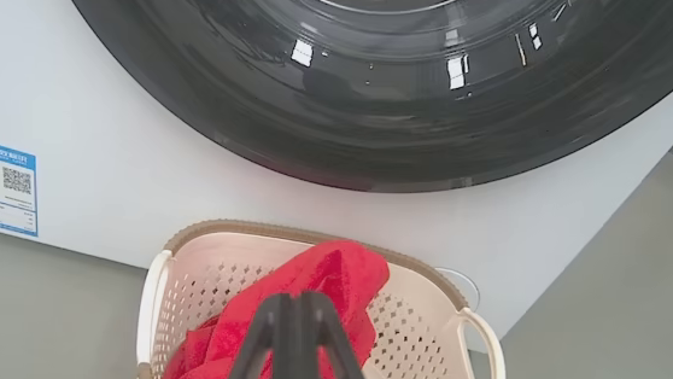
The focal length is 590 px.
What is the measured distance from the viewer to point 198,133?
1.728 ft

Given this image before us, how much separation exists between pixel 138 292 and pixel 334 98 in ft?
0.986

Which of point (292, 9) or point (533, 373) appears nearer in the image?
point (292, 9)

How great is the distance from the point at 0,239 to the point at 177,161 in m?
0.216

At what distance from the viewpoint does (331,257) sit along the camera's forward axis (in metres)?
0.540

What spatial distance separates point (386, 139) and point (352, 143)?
28 millimetres

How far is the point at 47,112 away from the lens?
51.5cm

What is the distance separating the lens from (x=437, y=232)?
60.0cm

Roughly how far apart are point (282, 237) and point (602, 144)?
0.301 m

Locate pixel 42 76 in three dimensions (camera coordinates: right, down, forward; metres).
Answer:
(-0.251, -0.097, 0.494)

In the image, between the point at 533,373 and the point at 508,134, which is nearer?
the point at 508,134

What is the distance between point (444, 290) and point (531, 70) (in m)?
0.243

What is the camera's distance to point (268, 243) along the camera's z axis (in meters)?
0.580

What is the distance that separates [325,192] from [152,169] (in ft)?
0.551

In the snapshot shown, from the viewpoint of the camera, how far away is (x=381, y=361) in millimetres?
645

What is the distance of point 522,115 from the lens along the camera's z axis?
489mm

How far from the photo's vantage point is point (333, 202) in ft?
1.938

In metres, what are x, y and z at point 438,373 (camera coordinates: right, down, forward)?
(0.107, 0.191, 0.597)

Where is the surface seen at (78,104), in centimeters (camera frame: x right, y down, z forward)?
(-22.6, -7.6, 51.0)

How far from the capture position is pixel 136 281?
24.05 inches

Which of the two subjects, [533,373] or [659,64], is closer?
[659,64]
